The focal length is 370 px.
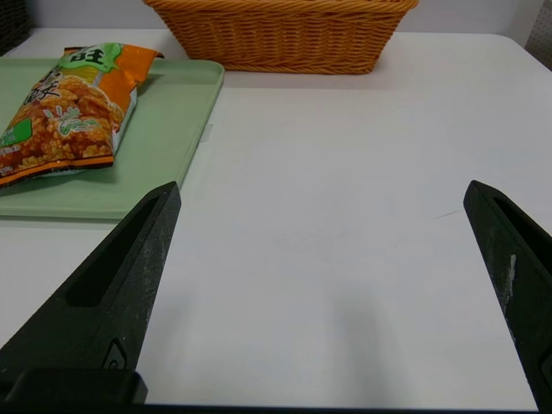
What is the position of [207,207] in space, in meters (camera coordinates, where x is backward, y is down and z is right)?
(-0.273, 0.001, -0.049)

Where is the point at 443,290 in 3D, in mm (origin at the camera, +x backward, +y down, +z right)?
(-216, 49, 99)

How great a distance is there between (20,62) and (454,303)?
0.539 m

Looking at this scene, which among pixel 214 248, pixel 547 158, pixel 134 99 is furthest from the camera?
pixel 134 99

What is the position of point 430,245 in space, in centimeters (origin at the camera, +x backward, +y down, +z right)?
(-24.1, 2.6, 10.2)

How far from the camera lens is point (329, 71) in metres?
0.438

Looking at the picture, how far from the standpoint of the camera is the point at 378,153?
321mm

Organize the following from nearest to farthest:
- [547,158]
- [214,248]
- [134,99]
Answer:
1. [214,248]
2. [547,158]
3. [134,99]

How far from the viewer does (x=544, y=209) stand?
26.5 centimetres

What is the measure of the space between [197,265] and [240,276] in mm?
28

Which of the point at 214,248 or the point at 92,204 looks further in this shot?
the point at 92,204

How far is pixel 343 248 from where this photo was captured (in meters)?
0.241

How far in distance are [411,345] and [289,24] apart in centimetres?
33.5

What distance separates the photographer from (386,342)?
0.193m

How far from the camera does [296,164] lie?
310 mm

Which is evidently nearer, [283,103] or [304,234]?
[304,234]

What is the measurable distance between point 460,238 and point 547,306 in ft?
0.605

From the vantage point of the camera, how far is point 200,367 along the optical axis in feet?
0.611

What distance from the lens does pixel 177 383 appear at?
181 millimetres

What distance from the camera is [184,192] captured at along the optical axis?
0.286m

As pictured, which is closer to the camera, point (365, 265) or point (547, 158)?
point (365, 265)

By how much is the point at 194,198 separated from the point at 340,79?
0.814 feet

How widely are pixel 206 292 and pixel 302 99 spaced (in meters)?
0.252
